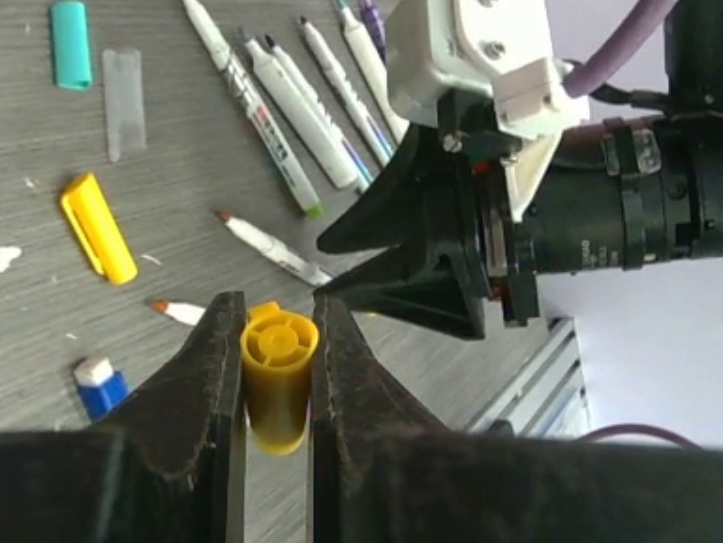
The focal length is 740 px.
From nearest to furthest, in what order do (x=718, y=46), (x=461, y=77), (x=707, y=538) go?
(x=707, y=538)
(x=461, y=77)
(x=718, y=46)

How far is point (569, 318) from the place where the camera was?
29.49 inches

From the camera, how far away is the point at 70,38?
0.251 m

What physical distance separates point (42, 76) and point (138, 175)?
2.13 inches

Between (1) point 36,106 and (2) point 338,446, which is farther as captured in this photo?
(1) point 36,106

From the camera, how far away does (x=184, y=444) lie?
0.075m

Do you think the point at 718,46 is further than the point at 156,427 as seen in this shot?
Yes

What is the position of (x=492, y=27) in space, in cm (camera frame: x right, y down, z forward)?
(3.8, -7.1, 21.4)

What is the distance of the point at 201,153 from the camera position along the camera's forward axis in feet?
1.045

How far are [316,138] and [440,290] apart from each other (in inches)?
4.45

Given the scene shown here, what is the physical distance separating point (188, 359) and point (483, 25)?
0.487ft

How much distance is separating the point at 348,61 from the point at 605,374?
455 mm

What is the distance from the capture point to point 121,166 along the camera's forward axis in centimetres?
27.9

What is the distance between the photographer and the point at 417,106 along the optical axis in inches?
8.57

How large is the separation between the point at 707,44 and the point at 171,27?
205 mm

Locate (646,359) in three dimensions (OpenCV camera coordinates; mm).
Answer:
(263, 81, 719)

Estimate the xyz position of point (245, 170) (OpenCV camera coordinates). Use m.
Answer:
(-0.055, -0.048, 0.343)

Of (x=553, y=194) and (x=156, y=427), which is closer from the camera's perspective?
(x=156, y=427)

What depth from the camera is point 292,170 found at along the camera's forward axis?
35.9 centimetres

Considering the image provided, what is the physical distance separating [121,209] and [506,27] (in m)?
0.156

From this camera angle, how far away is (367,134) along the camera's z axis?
429 millimetres

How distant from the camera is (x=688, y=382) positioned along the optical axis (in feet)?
2.310

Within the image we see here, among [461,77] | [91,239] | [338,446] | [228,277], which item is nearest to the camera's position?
[338,446]
